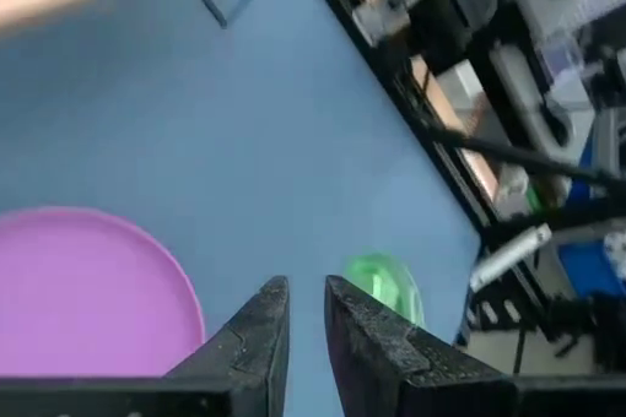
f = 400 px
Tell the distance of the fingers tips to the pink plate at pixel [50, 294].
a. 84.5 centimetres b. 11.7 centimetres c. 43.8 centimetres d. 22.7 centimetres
d

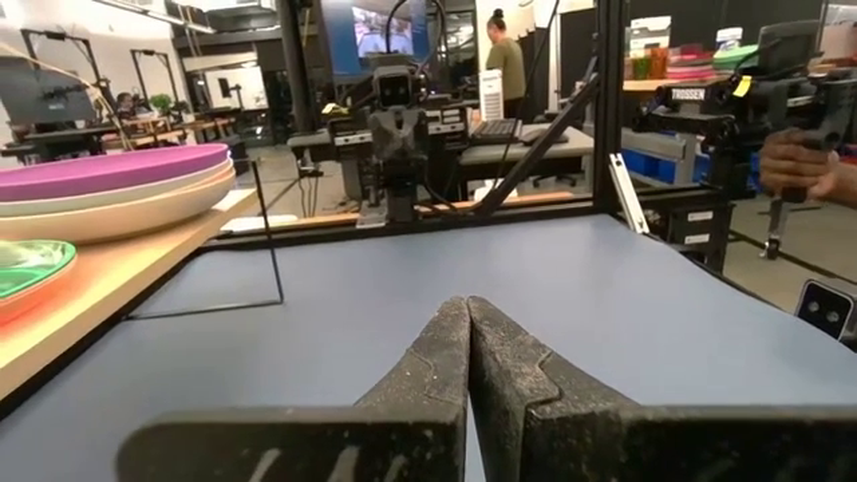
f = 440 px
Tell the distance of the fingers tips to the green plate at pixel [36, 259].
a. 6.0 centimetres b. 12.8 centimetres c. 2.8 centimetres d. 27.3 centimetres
d

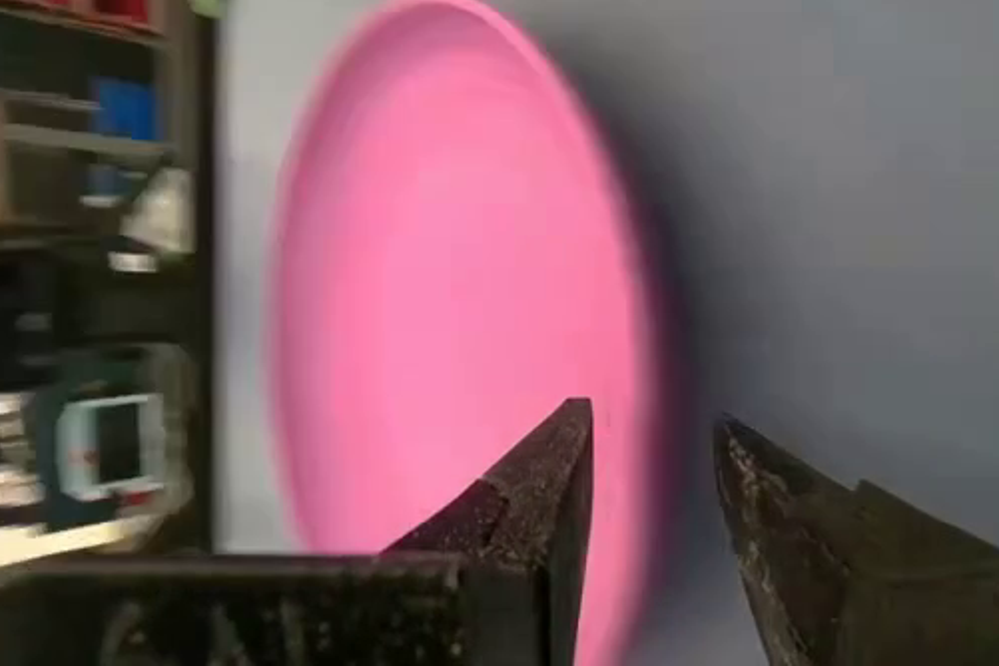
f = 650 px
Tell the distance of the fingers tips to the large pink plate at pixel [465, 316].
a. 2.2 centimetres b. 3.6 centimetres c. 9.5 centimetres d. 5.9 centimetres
c

